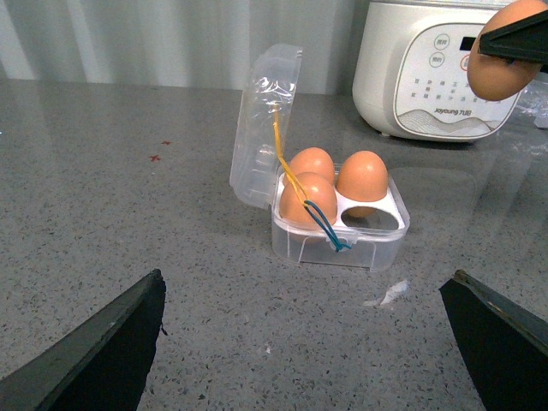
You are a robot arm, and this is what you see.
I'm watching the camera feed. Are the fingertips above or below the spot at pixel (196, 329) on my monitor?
Above
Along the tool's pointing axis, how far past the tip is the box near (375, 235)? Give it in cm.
11
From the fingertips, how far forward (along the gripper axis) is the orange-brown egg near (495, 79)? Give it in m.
0.14
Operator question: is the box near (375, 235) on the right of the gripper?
Yes
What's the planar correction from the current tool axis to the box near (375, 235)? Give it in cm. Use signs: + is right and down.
[6, 6]
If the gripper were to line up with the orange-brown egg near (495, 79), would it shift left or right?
right
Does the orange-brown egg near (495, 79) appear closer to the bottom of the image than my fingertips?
No
